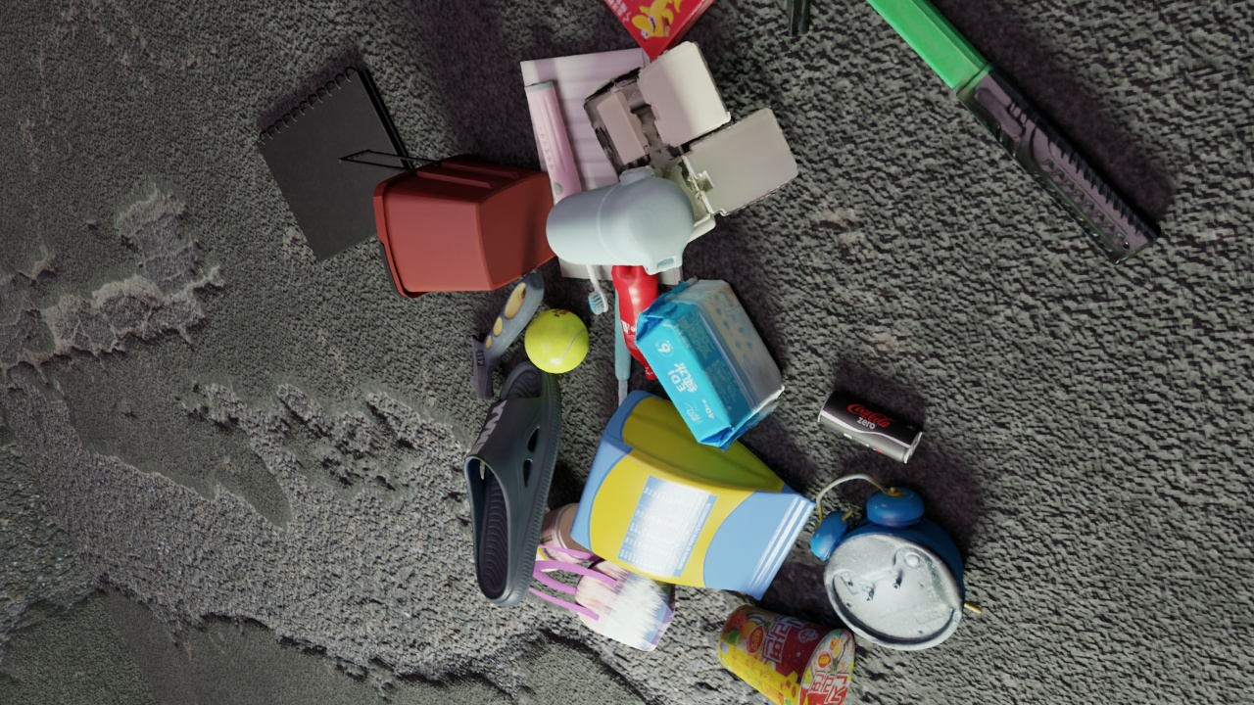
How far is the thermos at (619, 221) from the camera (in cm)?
73.3
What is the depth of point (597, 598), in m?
0.952
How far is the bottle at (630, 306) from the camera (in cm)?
84.4
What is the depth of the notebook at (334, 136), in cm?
104.0
